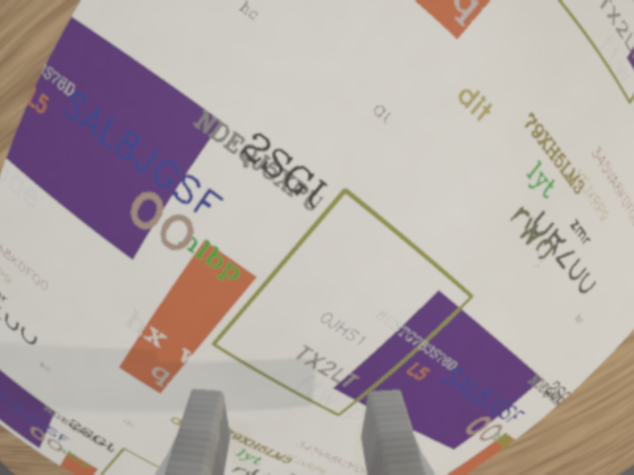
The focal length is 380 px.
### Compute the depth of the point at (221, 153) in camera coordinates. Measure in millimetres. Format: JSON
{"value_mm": 85}

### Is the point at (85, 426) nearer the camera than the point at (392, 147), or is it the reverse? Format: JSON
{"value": "point at (392, 147)"}

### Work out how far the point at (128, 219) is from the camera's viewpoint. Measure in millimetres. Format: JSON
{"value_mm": 91}

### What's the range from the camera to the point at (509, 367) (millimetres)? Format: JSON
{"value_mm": 114}

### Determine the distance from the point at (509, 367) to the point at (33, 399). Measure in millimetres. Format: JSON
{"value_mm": 185}

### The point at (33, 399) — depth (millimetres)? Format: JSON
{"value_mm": 117}

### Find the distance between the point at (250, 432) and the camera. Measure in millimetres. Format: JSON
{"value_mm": 121}

